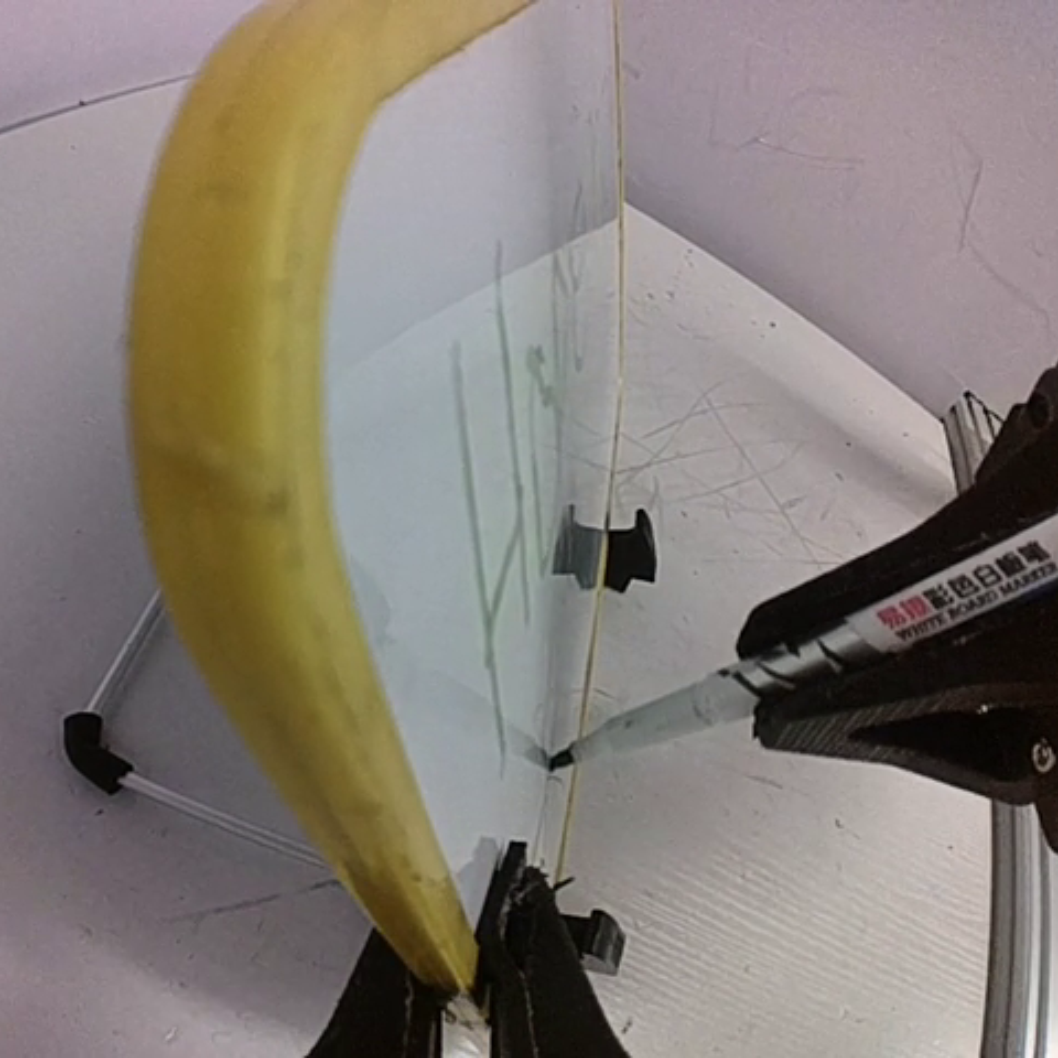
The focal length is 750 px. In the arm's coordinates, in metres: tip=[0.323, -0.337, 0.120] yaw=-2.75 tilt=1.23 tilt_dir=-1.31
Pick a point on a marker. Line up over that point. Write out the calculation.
Marker: pixel (763, 673)
Where the gripper would land: (325, 988)
Offset right in the picture ≈ 0.045 m
Offset up in the picture ≈ 0.036 m
Picture right, in the arm's axes = (cos(yaw), sin(yaw)) = (cos(-2.75), sin(-2.75)) = (-0.924, -0.382)
Picture up, in the arm's axes = (-sin(yaw), cos(yaw)) = (0.382, -0.924)
Move = offset right · picture right + offset up · picture up = 0.045 · (-0.924, -0.382) + 0.036 · (0.382, -0.924) = (-0.028, -0.050) m
Goal = tip + move = (0.323, -0.337) + (-0.028, -0.050) = (0.295, -0.387) m
Distance to move = √((-0.028)² + (-0.050)²) = 0.057 m
Lined up before moving (within 0.02 m)? 0.057 ≥ 0.02, so no
